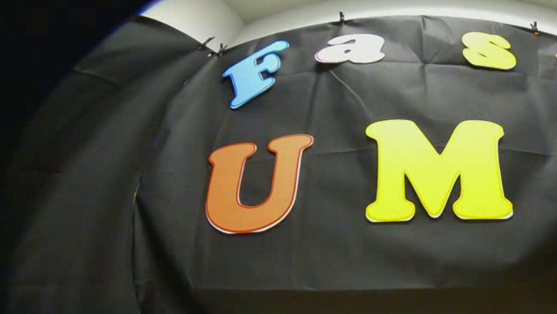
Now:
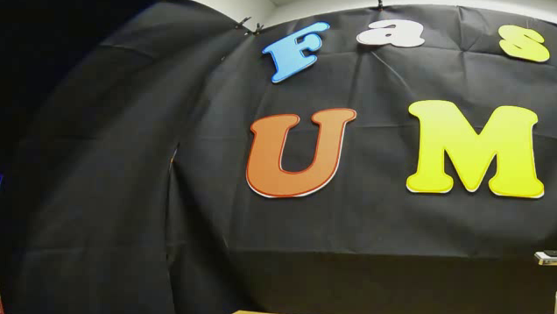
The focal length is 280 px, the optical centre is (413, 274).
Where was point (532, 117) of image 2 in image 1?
[498, 131]
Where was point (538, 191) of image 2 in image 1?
[506, 211]
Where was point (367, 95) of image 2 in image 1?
[324, 118]
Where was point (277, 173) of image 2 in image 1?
[235, 207]
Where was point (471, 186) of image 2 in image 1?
[434, 211]
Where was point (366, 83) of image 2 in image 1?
[323, 105]
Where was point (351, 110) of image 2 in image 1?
[308, 135]
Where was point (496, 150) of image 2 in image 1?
[459, 170]
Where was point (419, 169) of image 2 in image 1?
[379, 196]
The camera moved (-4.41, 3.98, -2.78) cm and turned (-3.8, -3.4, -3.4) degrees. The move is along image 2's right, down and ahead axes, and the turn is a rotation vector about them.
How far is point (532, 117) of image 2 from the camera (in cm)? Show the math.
Same point in image 1: (498, 131)
Lens distortion: too large to triangulate
Depth by eye ~ 60.0 cm
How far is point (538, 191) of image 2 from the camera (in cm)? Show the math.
Same point in image 1: (506, 211)
Lens distortion: too large to triangulate
Depth by eye ~ 62.9 cm
